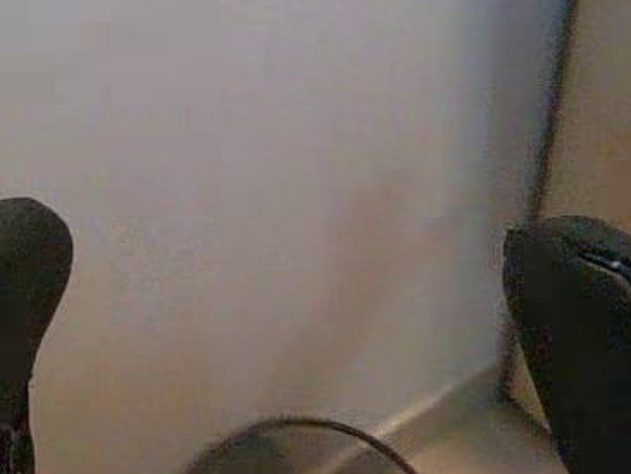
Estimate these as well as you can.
**Question:** The surface at [300, 102] or the surface at [357, 192]: which one is farther away from the camera?
**Answer:** the surface at [357, 192]

**Question:** Which one is closer to the lens, the surface at [304, 247] or the surface at [135, 0], in this image?
**Answer:** the surface at [135, 0]

**Question:** Camera distance of the surface at [216, 204]?
**Answer:** about 54.6 centimeters

